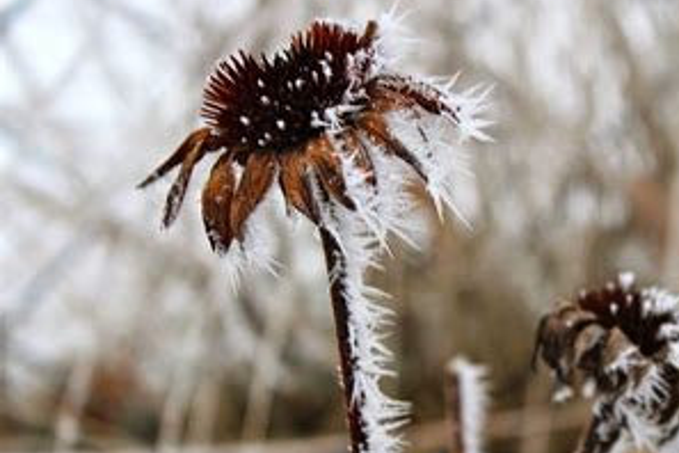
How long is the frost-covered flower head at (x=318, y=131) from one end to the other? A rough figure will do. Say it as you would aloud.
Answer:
six centimetres
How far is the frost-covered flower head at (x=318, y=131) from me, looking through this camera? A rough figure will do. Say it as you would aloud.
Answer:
thirty-four centimetres
